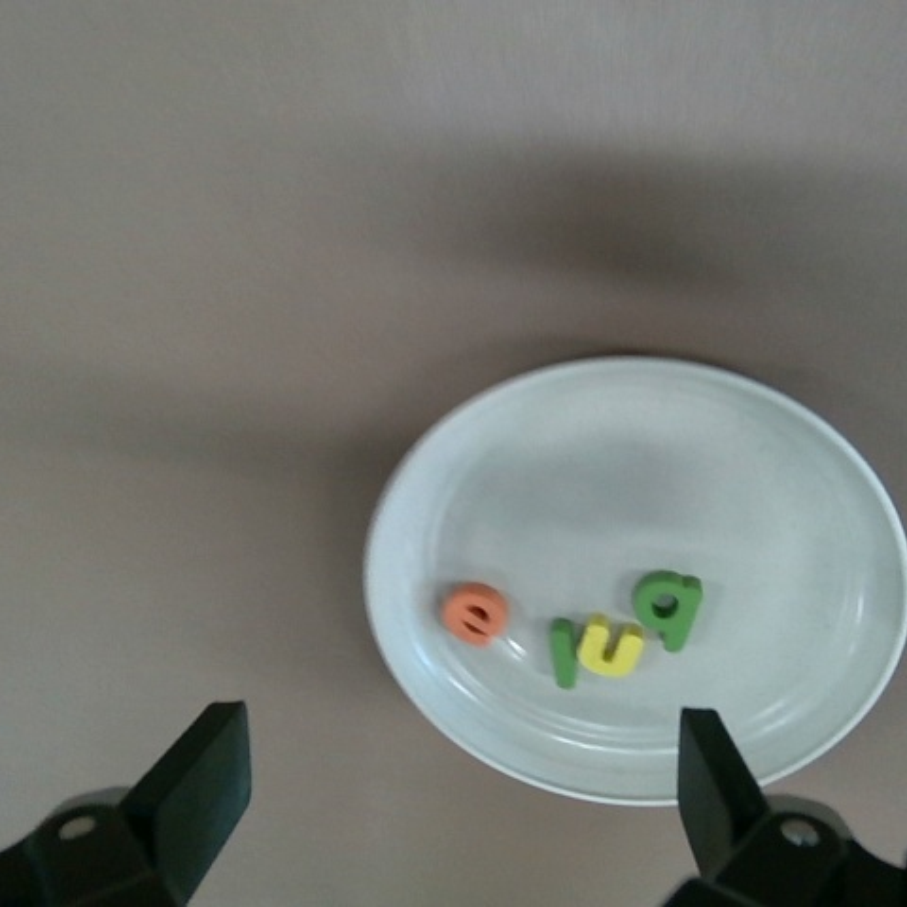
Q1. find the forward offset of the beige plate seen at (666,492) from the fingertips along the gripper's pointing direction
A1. approximately 11.2 cm

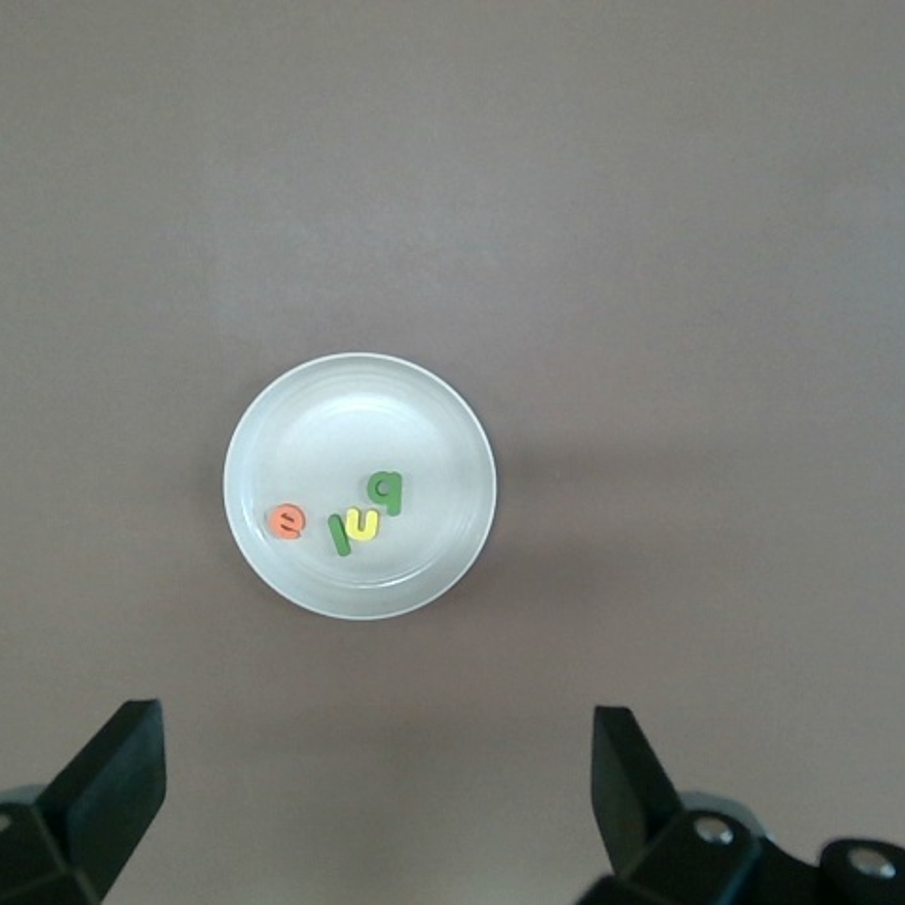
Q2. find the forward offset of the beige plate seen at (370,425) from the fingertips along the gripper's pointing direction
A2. approximately 38.7 cm

